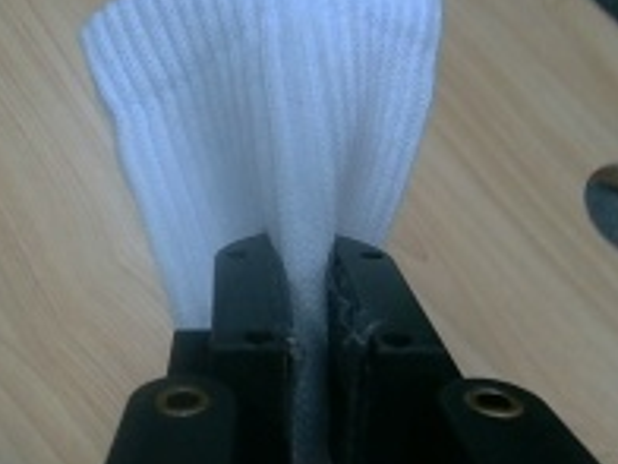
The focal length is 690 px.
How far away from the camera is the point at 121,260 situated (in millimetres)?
266

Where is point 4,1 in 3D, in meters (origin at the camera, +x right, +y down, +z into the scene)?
(-0.140, -0.106, 0.305)

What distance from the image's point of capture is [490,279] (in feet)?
1.00

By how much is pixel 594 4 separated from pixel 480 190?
14.7 cm

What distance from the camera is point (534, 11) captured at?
383mm

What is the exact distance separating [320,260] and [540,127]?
273 mm

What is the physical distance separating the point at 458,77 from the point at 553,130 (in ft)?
0.17

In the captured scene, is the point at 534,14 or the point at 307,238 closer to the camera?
the point at 307,238

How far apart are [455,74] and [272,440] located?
301 mm

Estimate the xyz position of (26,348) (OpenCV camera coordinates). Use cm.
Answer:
(-10.5, 4.3, 24.2)

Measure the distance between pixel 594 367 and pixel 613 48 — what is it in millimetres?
180

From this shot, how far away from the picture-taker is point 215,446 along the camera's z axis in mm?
64

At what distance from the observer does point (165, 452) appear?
0.205ft

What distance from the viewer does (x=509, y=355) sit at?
0.954 ft

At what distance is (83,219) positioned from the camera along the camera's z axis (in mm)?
269

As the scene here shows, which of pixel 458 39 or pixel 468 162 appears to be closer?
pixel 468 162

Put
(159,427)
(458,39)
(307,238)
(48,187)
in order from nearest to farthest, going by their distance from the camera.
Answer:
1. (159,427)
2. (307,238)
3. (48,187)
4. (458,39)

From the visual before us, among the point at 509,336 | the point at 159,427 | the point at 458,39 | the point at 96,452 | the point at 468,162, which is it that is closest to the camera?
the point at 159,427

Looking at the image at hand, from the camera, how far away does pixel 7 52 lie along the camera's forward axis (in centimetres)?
29.4

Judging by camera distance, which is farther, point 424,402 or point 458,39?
point 458,39

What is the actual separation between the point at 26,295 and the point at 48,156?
6.2 cm

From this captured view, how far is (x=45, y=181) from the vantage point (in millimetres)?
272

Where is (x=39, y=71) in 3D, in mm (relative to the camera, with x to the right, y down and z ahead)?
(-119, -71, 294)
